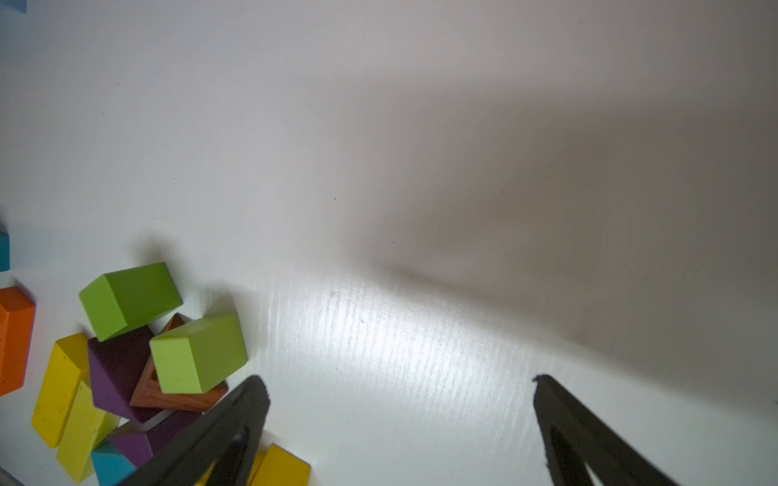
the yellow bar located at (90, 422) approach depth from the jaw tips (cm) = 5.8
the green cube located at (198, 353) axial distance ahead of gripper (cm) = 3.8
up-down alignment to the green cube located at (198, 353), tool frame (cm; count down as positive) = 2.4
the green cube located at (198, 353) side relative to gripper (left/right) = left
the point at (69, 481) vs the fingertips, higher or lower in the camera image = lower
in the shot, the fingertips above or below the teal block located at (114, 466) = above
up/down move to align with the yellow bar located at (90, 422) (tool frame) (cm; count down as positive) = 11.2
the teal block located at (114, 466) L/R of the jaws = left
